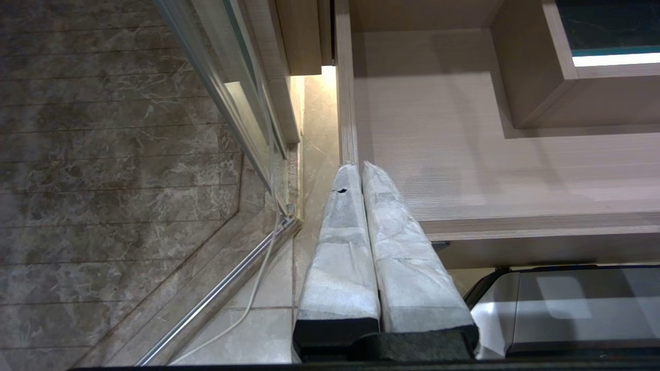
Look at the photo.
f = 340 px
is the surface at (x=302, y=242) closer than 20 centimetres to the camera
no

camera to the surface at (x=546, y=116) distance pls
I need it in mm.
297 millimetres

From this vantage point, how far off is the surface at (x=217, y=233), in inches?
17 inches

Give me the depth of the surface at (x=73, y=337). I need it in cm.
40 centimetres

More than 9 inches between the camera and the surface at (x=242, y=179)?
yes

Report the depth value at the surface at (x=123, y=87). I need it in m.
0.52 metres

